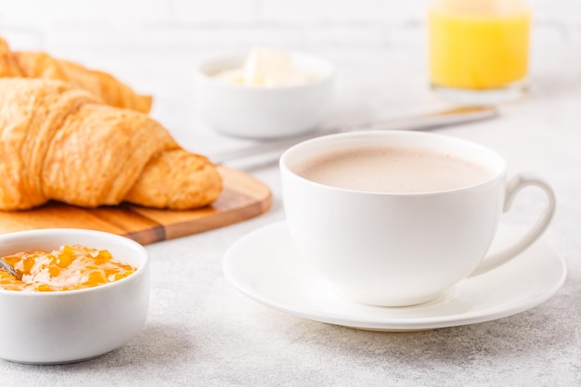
**Question:** Which is nearer to us in this shot, the white butter bowl near (264, 100) or the white ceramic cup?
**Answer:** the white ceramic cup

**Question:** how long is the thing, the white ceramic cup
**Answer:** 11.1 cm

**Question:** How far does the butter extend at its longest?
**Answer:** 6.4 cm

**Question:** What is the longest dimension of the white butter bowl near (264, 100)?
**Answer:** 8.5 cm

**Question:** how long the white saucer is?
**Answer:** 14.5 cm

